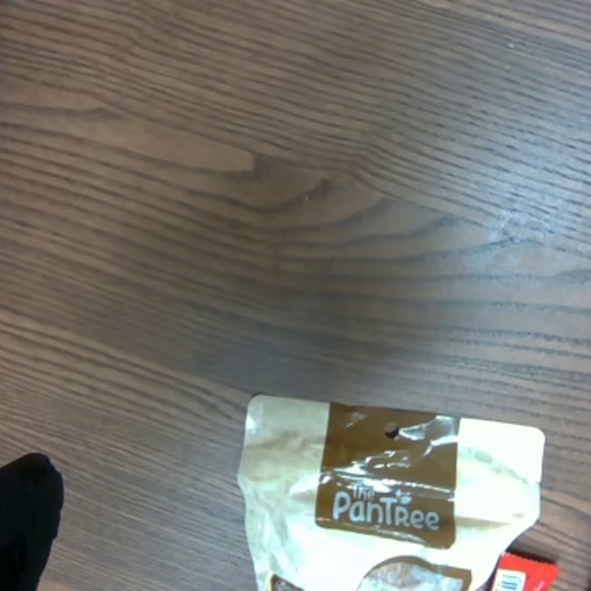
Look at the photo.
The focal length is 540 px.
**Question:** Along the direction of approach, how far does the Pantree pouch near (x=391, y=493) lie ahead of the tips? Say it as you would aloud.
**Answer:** Five inches

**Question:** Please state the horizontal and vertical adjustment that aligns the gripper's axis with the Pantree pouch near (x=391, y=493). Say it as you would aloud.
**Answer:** Right: one inch and down: five inches

